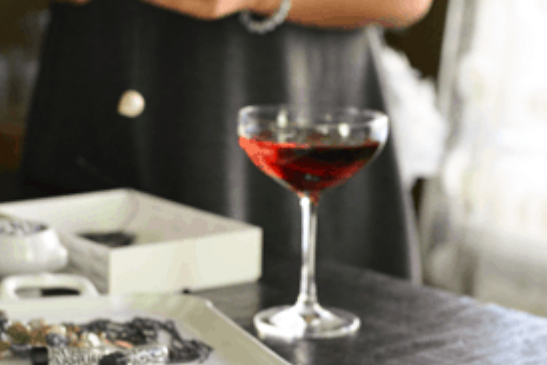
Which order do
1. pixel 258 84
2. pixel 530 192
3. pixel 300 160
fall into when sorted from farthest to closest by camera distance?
pixel 530 192 → pixel 258 84 → pixel 300 160

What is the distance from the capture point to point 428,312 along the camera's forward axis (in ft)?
4.01

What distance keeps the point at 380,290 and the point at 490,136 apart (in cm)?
164

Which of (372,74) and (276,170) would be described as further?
(372,74)

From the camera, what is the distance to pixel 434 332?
1.15m

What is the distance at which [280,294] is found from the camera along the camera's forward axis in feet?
4.16

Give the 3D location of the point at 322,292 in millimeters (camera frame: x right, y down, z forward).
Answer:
(56, 125, 1296)

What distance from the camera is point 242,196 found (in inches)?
74.6

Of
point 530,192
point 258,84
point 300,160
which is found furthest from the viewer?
point 530,192

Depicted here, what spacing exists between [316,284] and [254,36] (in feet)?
2.15

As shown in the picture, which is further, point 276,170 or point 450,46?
point 450,46

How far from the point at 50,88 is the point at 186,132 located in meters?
0.32

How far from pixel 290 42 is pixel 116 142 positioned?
0.33m

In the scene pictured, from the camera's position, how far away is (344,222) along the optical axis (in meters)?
1.98

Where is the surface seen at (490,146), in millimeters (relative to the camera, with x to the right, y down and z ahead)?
(542, -89, 2883)

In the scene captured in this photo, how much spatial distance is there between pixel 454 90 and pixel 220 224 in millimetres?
1723

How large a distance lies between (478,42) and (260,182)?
1.16 metres

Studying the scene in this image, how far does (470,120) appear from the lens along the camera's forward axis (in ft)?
9.59

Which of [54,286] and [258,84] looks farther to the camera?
[258,84]

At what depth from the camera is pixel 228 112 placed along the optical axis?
6.11ft

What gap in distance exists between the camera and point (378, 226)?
200cm

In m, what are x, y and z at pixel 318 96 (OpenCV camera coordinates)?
(0.08, -0.14, 1.95)

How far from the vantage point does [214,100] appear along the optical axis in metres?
1.86
